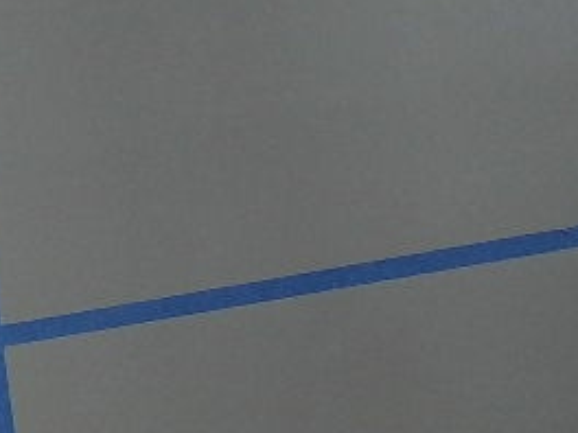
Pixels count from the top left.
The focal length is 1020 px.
So how far away from us is pixel (88, 366) in this picture? -> Pixel (88, 366) lies at roughly 0.461 m from the camera.
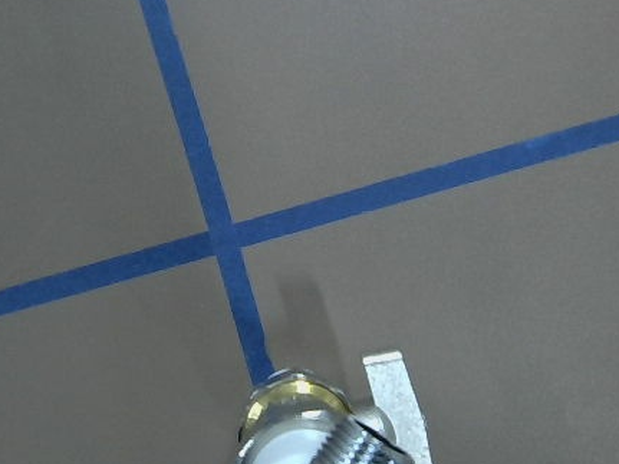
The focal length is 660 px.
So how far away from us is pixel (613, 305) in this picture? -> Pixel (613, 305) lies at roughly 0.267 m from the camera.
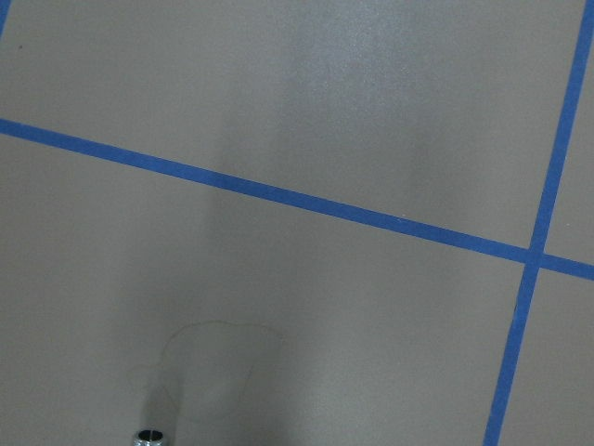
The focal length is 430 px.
So how far away from us is pixel (326, 343) in this picture? -> Pixel (326, 343) lies at roughly 0.294 m from the camera.
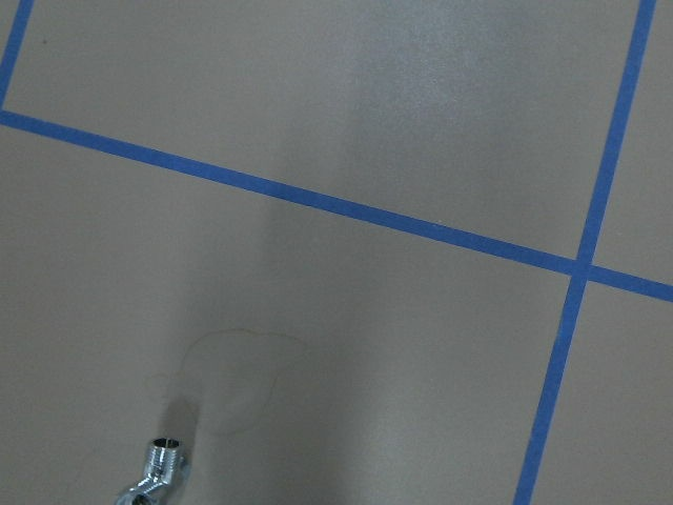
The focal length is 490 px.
So how far away from us is pixel (3, 425) in this picture? -> Pixel (3, 425) lies at roughly 0.318 m from the camera.
